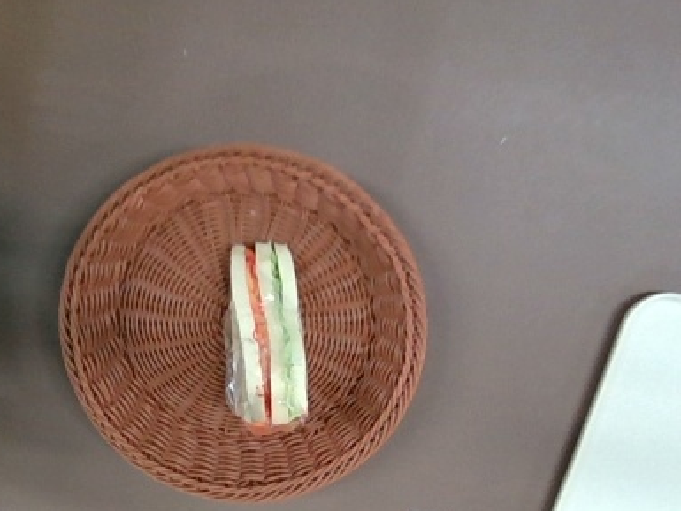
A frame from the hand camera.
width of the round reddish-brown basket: 29 cm
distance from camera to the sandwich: 51 cm
